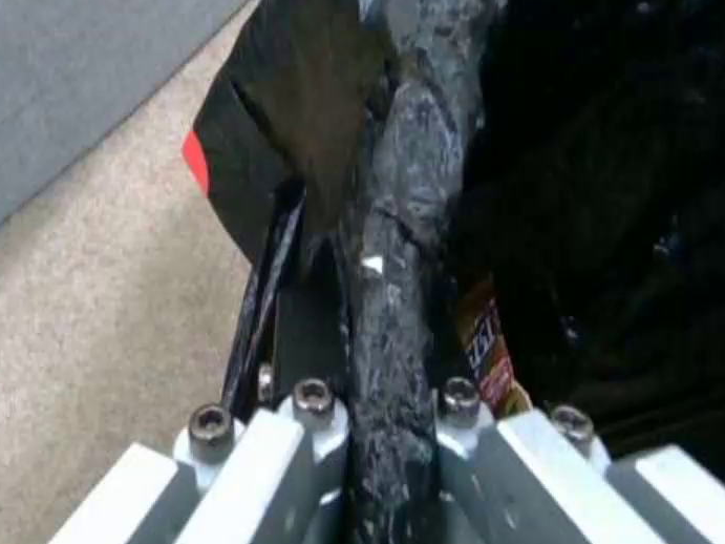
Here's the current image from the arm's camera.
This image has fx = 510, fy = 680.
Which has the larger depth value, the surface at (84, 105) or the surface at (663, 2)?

The surface at (84, 105)

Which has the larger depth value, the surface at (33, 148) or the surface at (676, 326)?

The surface at (33, 148)

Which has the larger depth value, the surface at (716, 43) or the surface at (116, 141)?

The surface at (116, 141)

